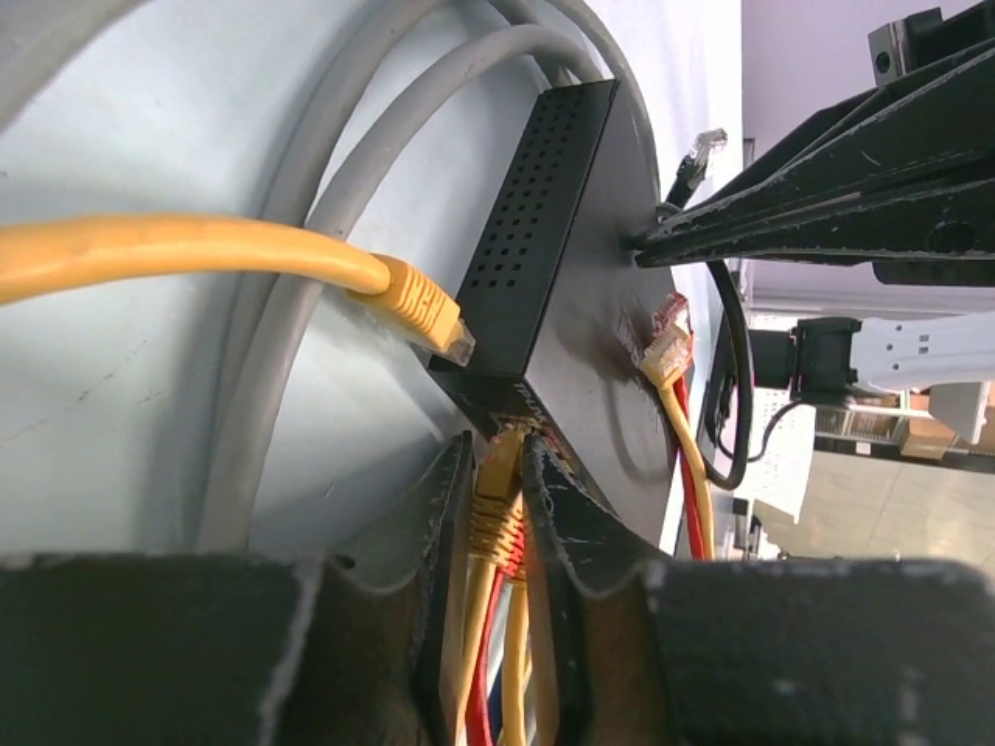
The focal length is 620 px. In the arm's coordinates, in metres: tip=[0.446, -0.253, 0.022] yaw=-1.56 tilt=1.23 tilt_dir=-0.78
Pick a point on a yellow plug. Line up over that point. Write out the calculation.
Yellow plug: pixel (499, 524)
Where the gripper would land: (422, 435)
Offset right in the picture: about -0.001 m
Offset up in the picture: about -0.019 m
Picture right, in the arm's axes = (cos(yaw), sin(yaw)) = (cos(-1.56), sin(-1.56)) = (0.011, -1.000)
Picture up, in the arm's axes = (-sin(yaw), cos(yaw)) = (1.000, 0.011)
Move = offset right * picture right + offset up * picture up = -0.001 * (0.011, -1.000) + (-0.019) * (1.000, 0.011) = (-0.019, 0.001) m
Goal = tip + move = (0.446, -0.253) + (-0.019, 0.001) = (0.427, -0.252) m
Length of the move = sqrt((-0.019)^2 + 0.001^2) = 0.019 m
Lined up already (within 0.02 m)? 0.019 < 0.02, so yes
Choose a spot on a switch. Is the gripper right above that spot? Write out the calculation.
Switch: pixel (583, 313)
Where the gripper would land: (422, 435)
Offset right in the picture: about 0.039 m
Offset up in the picture: about 0.029 m
Picture right, in the arm's axes = (cos(yaw), sin(yaw)) = (cos(-1.56), sin(-1.56)) = (0.011, -1.000)
Picture up, in the arm's axes = (-sin(yaw), cos(yaw)) = (1.000, 0.011)
Move = offset right * picture right + offset up * picture up = 0.039 * (0.011, -1.000) + 0.029 * (1.000, 0.011) = (0.029, -0.039) m
Goal = tip + move = (0.446, -0.253) + (0.029, -0.039) = (0.475, -0.292) m
Length of the move = sqrt(0.029^2 + (-0.039)^2) = 0.049 m
Lined up (within 0.02 m)? 0.049 >= 0.02, so no
